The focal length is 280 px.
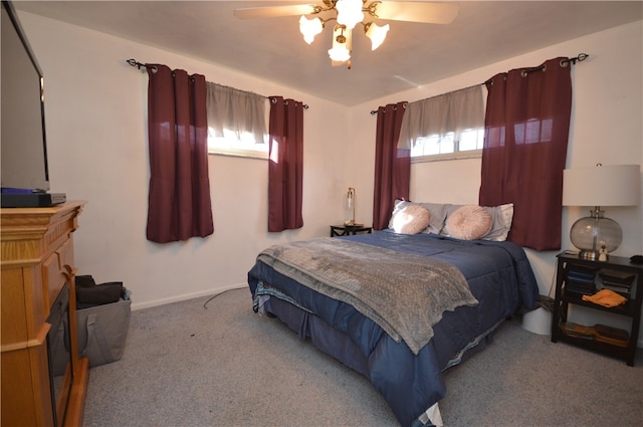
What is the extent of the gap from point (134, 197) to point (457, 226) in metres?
3.08

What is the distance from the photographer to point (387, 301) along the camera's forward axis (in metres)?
1.36

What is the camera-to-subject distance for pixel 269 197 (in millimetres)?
3408

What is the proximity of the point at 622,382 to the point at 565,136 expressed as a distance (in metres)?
1.83

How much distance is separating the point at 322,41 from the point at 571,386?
302cm

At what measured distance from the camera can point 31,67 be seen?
3.88 ft

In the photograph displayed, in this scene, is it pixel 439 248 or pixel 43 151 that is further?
pixel 439 248

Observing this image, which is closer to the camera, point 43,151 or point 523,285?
point 43,151

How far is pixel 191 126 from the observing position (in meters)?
2.78

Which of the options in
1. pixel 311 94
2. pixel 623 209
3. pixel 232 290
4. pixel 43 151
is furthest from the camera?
pixel 311 94

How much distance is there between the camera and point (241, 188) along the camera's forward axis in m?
3.22

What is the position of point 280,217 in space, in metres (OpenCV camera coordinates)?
(-0.51, 0.05, 3.46)

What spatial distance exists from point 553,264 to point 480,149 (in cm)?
128

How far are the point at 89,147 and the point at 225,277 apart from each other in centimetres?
176

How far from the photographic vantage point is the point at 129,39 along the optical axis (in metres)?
2.46

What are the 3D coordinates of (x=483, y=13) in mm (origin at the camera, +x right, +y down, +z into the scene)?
(1182, -1456, 2008)

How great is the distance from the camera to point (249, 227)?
10.9 feet

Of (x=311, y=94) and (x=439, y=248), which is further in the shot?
(x=311, y=94)

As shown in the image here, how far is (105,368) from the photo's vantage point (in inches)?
68.5

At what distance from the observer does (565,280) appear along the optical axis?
213 cm

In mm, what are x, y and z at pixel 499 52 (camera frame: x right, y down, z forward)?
(1669, -1505, 2580)

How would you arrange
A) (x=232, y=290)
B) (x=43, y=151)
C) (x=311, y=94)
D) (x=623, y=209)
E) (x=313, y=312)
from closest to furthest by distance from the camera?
(x=43, y=151), (x=313, y=312), (x=623, y=209), (x=232, y=290), (x=311, y=94)

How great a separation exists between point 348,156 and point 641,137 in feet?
9.86
